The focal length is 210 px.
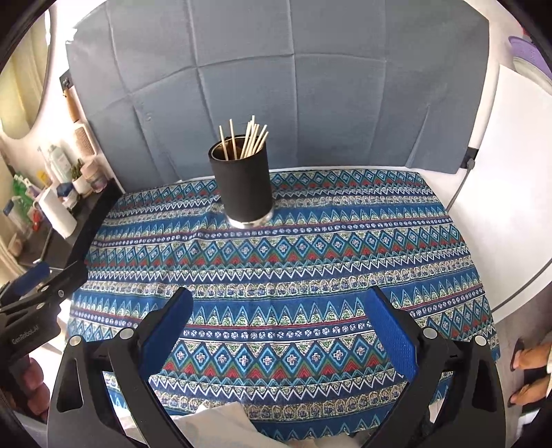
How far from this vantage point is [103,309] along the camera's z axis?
0.330m

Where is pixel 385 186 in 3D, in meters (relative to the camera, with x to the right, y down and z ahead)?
(0.294, -0.116, 0.509)

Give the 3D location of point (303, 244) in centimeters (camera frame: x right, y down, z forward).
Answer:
(5.6, 2.9, 41.7)

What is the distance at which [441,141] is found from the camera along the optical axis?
1.512 ft

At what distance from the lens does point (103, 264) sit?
0.407m

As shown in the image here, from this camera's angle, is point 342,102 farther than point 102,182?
No

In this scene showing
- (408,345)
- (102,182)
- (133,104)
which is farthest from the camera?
(102,182)

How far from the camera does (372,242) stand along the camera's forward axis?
40.7 cm

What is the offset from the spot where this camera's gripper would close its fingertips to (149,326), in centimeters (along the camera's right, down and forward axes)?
(-5.5, 0.5, -5.7)

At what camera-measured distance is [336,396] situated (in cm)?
23.2

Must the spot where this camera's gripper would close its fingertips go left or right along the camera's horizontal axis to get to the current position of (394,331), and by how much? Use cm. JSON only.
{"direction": "right", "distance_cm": 5.1}

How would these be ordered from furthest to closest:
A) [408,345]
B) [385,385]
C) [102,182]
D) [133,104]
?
[102,182]
[133,104]
[385,385]
[408,345]

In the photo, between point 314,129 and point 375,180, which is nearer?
point 314,129

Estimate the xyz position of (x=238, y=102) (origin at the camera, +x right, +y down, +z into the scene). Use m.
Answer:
(-0.083, -0.288, 0.413)

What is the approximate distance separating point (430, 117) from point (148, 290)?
2.687 ft

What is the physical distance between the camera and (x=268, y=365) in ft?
0.903

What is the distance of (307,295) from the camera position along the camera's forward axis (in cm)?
34.9

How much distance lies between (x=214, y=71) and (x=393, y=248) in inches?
21.05

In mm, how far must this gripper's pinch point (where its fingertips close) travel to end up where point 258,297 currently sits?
239

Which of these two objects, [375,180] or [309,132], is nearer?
[309,132]

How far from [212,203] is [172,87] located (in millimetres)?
309

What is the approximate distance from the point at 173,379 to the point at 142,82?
61.8cm

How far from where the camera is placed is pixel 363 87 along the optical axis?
37.8 cm

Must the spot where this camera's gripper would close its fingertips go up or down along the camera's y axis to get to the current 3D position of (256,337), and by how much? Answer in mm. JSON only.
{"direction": "down", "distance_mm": 135}

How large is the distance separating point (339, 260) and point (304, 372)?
214 mm

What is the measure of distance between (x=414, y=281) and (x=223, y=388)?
38.5 centimetres

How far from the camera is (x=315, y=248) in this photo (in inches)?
16.13
